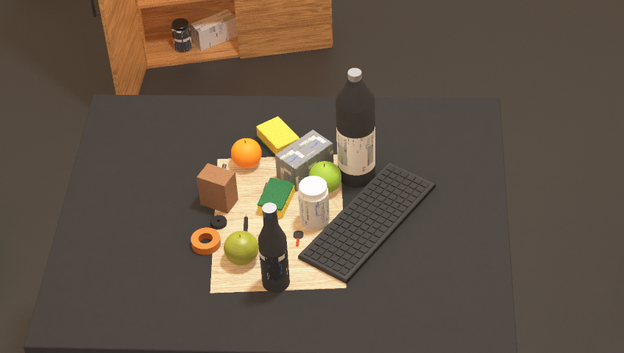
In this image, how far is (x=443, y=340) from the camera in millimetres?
2659

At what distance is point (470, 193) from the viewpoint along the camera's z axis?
296.2cm

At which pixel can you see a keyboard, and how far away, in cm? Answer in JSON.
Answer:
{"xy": [366, 222], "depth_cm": 288.4}

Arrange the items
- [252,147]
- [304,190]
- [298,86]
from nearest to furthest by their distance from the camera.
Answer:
[304,190] < [252,147] < [298,86]

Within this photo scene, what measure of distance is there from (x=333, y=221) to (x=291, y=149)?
208 mm

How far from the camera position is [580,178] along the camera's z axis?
4.31 metres

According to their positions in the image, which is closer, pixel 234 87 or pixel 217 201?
pixel 217 201

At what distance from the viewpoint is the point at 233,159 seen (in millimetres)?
3023

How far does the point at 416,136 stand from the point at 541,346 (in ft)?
3.34

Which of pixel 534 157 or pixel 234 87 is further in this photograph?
pixel 234 87

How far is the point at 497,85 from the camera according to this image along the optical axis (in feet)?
15.30

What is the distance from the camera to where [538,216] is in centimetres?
418.7

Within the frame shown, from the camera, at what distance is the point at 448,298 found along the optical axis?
2739 mm

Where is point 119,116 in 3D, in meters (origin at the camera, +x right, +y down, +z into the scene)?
(-0.479, -0.149, 3.201)

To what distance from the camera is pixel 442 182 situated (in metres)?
2.99

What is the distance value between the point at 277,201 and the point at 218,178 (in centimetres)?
14.4

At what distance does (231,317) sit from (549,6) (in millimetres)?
2689

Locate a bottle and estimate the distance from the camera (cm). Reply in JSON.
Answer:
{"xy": [273, 251], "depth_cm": 267.8}

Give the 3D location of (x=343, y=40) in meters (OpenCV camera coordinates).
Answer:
(0.119, -0.515, 4.884)
